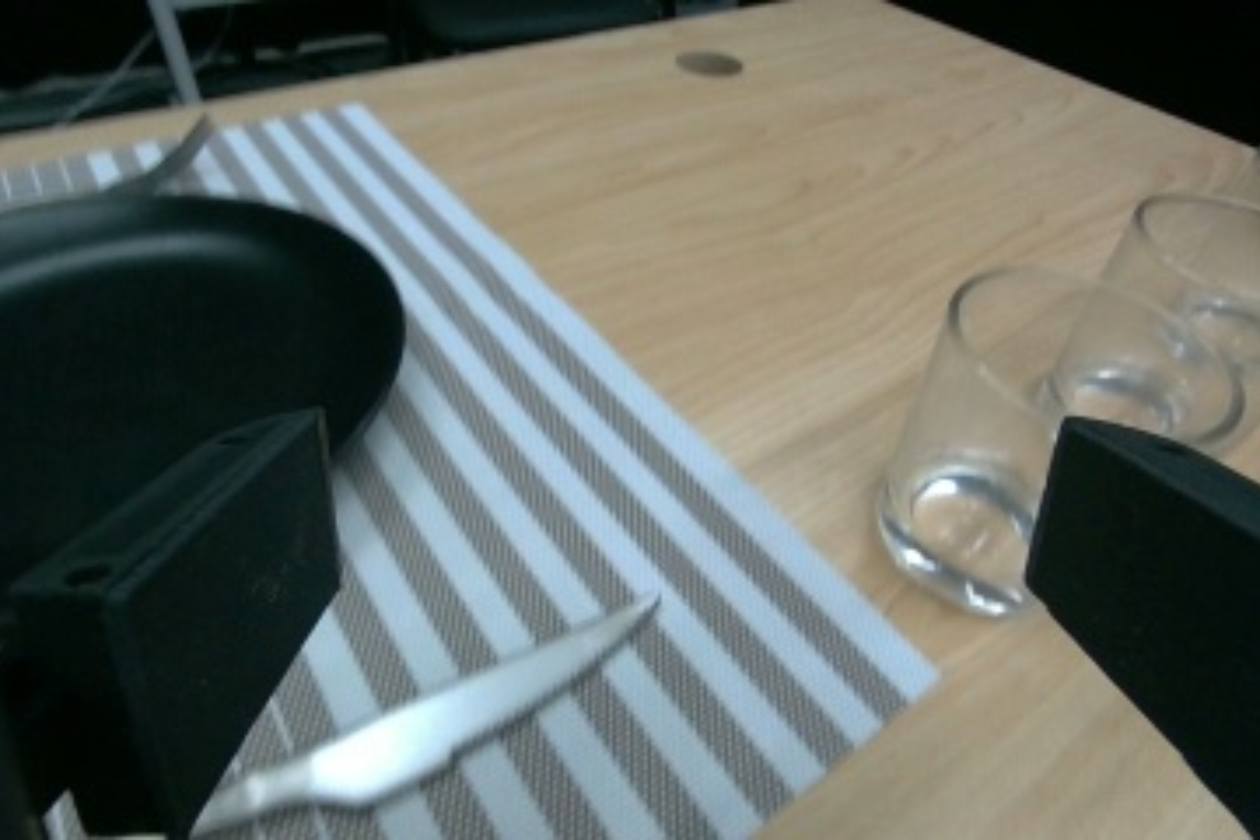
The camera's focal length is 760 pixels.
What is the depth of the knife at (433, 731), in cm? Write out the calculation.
True span ~ 1.7 cm
Edge pixels: (419, 701), (447, 762)
Span in the image = sqrt((447 - 419)**2 + (762 - 701)**2) = 67 px
Distance = focal length * true span / span in the image = 760 * 1.7 / 67 = 19.3 cm
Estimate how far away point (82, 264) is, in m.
0.31
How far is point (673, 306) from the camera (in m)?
0.34
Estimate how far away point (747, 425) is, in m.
0.29
